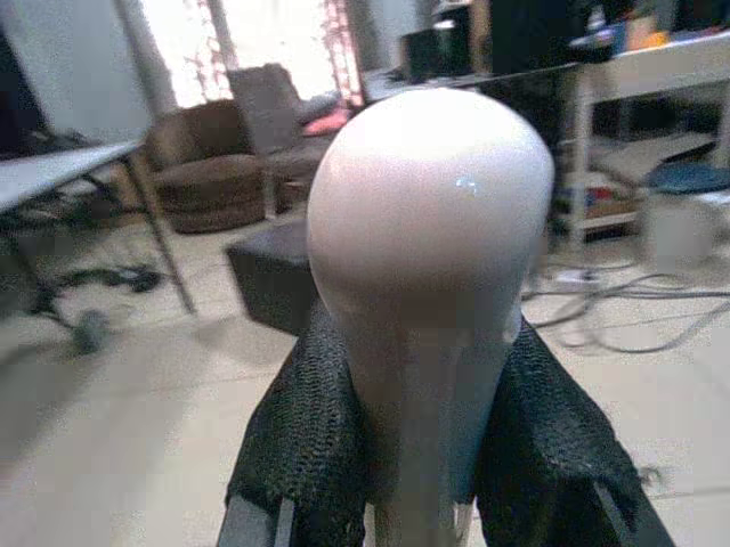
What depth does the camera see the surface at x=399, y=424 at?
6.0cm

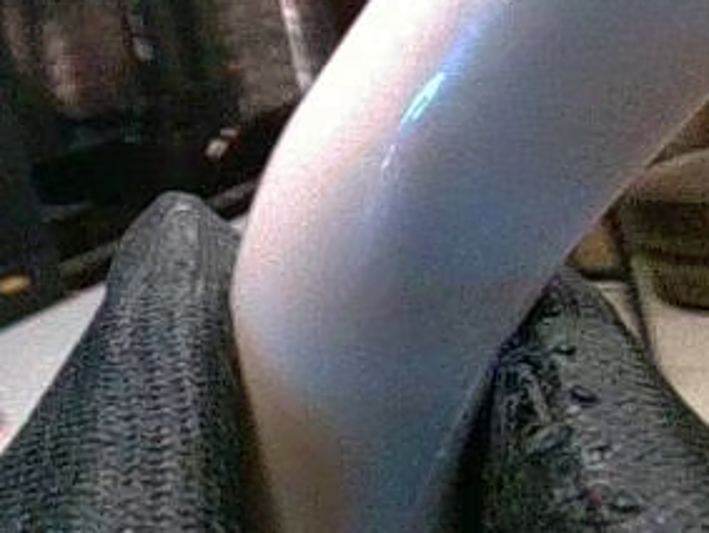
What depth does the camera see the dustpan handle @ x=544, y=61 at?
6.7cm

